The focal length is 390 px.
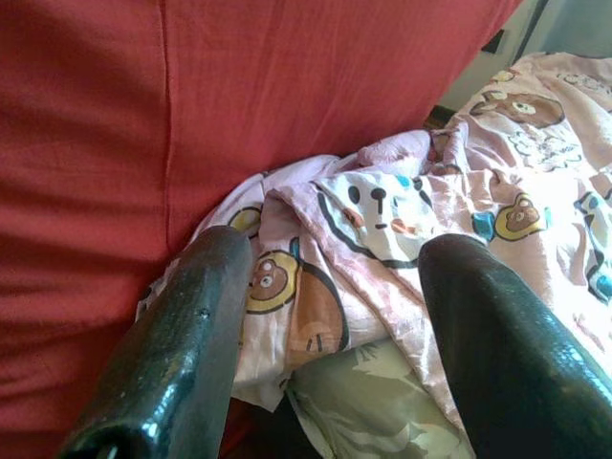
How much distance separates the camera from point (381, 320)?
410 millimetres

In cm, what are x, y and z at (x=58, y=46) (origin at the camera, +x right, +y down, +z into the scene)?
(-13.8, -10.2, 21.1)

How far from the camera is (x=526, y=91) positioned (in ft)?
3.174

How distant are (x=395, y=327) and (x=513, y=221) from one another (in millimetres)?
222

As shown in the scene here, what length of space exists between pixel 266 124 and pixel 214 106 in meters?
0.102

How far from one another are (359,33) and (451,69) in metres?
0.323

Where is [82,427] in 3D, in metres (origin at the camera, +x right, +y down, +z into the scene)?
(-0.032, 0.028, 0.054)

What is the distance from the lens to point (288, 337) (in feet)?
1.293

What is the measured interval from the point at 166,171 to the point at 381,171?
0.925ft

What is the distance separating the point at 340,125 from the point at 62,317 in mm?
418

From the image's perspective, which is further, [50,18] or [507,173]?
[507,173]

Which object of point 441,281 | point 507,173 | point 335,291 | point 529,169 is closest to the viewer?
point 441,281

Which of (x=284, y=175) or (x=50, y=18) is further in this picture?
(x=284, y=175)

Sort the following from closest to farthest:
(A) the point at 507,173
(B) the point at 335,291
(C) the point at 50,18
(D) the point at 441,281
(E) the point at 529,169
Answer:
(D) the point at 441,281 → (C) the point at 50,18 → (B) the point at 335,291 → (A) the point at 507,173 → (E) the point at 529,169

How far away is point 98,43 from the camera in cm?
22.5

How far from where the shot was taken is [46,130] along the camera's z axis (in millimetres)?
244

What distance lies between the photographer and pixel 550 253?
1.457 feet

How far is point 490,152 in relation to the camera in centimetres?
71.7

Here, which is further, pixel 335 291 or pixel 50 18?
pixel 335 291

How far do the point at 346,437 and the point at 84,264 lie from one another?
34.2 centimetres

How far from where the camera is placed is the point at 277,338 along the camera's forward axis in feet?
1.293

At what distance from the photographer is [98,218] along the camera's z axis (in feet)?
1.105

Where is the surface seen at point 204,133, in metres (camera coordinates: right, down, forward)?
(-0.097, -0.090, 0.358)
